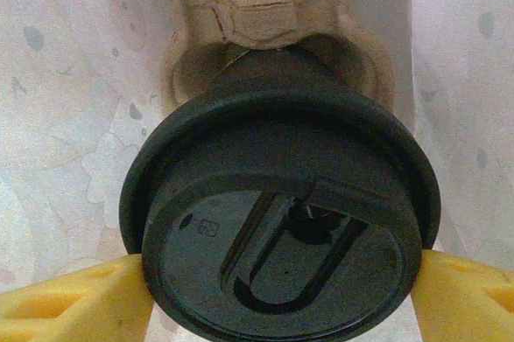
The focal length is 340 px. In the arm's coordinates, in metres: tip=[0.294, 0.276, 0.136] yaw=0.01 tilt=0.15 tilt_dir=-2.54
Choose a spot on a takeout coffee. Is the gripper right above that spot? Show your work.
Takeout coffee: pixel (282, 219)
Where the gripper would land: (282, 269)
Error right in the picture ≈ 0.001 m
Error up in the picture ≈ 0.024 m
Picture right, in the arm's axes = (cos(yaw), sin(yaw)) = (cos(0.01), sin(0.01)) = (1.000, 0.010)
Picture up, in the arm's axes = (-sin(yaw), cos(yaw)) = (-0.010, 1.000)
Move = error right × picture right + error up × picture up = 0.001 × (1.000, 0.010) + 0.024 × (-0.010, 1.000) = (0.001, 0.024) m
New position = tip + move = (0.294, 0.276) + (0.001, 0.024) = (0.295, 0.300) m
Length of the move = √(0.001² + 0.024²) = 0.024 m
Lined up (within 0.02 m)? 0.024 ≥ 0.02, so no
